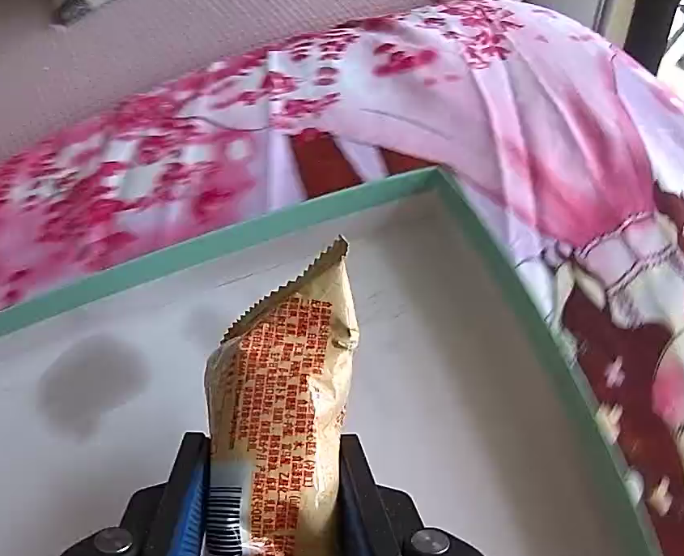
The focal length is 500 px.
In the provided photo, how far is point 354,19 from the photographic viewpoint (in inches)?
14.25

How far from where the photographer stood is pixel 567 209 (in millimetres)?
238

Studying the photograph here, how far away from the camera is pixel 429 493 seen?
16.4 centimetres

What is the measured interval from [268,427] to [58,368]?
0.502ft

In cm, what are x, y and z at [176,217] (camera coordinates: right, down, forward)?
(-8.4, -3.2, 24.5)

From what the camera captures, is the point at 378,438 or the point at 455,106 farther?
the point at 455,106

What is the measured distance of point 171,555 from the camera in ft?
0.22

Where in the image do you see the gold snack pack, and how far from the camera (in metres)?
(285, 473), 0.092 metres

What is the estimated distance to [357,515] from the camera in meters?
0.09

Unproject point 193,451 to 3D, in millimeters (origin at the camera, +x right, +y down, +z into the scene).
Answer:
(-31, 37, 98)

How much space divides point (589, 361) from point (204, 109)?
0.26 m

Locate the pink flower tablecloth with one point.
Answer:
(418, 84)

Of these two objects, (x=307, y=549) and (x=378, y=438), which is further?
(x=378, y=438)

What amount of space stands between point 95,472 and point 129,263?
88 millimetres

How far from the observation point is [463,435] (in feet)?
0.58

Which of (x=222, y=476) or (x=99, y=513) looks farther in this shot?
(x=99, y=513)

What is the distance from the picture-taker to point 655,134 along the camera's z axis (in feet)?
0.88

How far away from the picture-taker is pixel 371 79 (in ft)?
1.00

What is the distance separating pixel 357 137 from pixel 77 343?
184 millimetres
